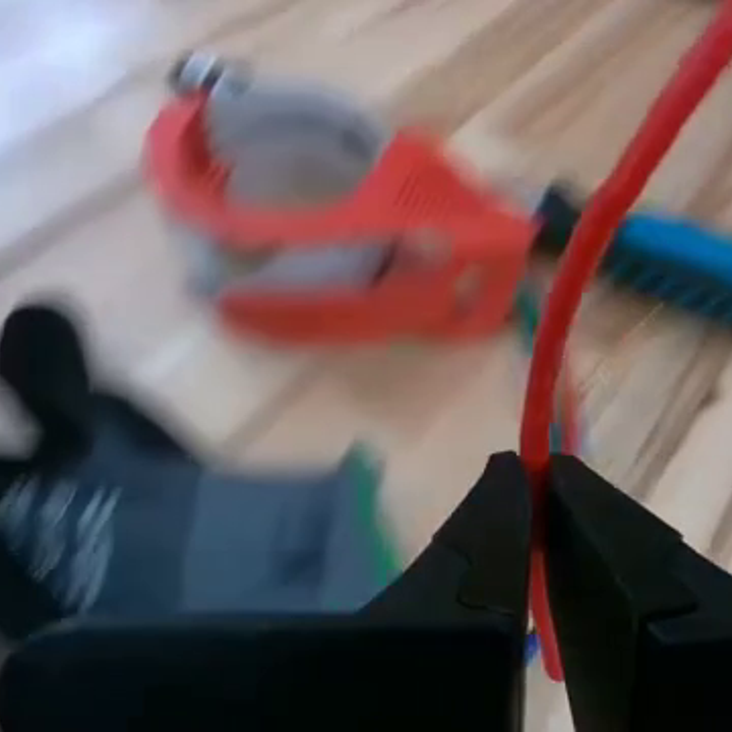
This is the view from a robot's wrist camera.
How much is the width of the red tape dispenser?
a. 0.455 metres
b. 0.068 metres
c. 0.242 metres
d. 0.128 metres
d. 0.128 metres

